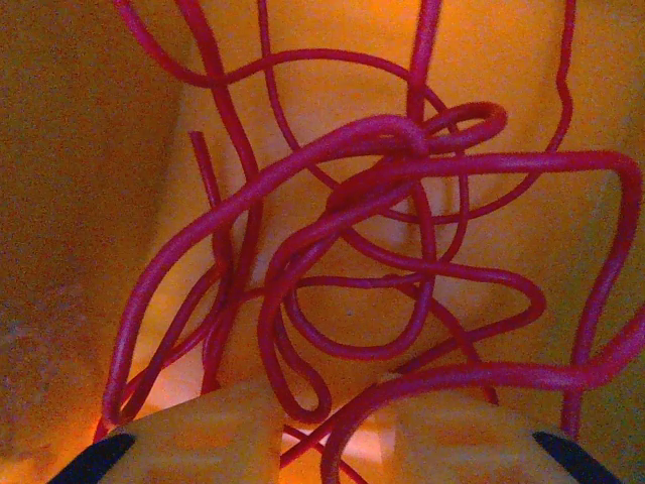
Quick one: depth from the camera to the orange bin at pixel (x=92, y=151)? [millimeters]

79 mm

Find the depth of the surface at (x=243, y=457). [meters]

0.059 m

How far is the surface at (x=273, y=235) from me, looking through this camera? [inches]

4.1 in

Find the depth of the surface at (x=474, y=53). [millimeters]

95 mm

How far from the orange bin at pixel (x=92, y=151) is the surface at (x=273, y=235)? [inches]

1.8 in

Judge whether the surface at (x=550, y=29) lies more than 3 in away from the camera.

Yes

